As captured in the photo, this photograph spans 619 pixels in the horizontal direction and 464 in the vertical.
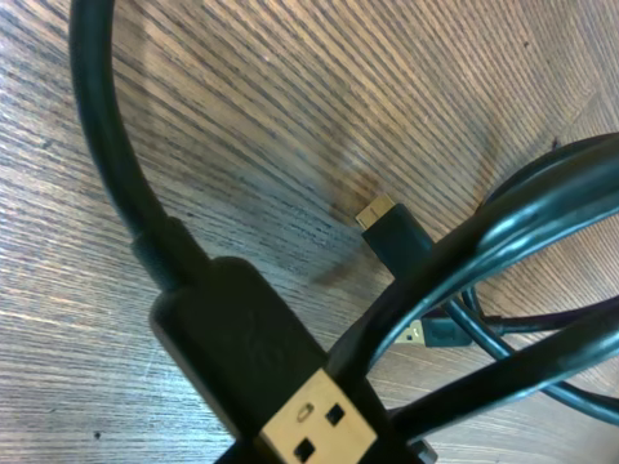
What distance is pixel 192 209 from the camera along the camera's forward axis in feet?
0.342

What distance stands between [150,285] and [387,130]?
0.253 feet

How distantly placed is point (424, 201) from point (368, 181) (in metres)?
0.027

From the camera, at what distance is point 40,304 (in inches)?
3.85

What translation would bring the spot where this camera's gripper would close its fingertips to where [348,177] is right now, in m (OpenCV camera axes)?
(0.008, -0.050, 0.027)

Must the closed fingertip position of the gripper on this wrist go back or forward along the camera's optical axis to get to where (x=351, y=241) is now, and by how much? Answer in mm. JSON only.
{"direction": "forward", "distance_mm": 39}

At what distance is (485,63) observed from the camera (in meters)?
0.126

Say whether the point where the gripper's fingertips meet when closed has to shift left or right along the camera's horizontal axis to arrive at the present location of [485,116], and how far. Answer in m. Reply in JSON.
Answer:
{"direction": "right", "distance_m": 0.055}

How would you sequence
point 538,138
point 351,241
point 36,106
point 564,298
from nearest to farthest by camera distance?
1. point 36,106
2. point 351,241
3. point 538,138
4. point 564,298

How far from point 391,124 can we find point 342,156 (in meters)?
0.018

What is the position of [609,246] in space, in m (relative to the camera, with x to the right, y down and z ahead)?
(0.173, 0.009, 0.231)

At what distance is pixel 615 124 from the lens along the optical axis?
0.176m

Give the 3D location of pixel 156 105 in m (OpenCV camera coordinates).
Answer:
(-0.032, -0.027, 0.090)

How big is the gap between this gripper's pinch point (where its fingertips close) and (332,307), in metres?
0.050

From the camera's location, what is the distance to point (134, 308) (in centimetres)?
10.9

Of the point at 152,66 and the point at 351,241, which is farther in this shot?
the point at 351,241

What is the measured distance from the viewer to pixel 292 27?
9.5 centimetres

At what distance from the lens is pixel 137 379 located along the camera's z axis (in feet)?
0.394

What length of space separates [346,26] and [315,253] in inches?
2.50

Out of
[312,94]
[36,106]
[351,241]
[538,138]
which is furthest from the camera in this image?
[538,138]

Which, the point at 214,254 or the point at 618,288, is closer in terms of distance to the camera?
the point at 214,254

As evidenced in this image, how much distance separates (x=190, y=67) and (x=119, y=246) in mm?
44

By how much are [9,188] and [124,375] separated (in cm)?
5.9

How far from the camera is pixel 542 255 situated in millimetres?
197

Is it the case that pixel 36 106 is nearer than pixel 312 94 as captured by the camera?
Yes

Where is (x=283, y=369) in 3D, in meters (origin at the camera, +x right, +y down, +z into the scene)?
(-0.004, 0.022, 0.068)

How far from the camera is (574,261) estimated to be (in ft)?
0.715
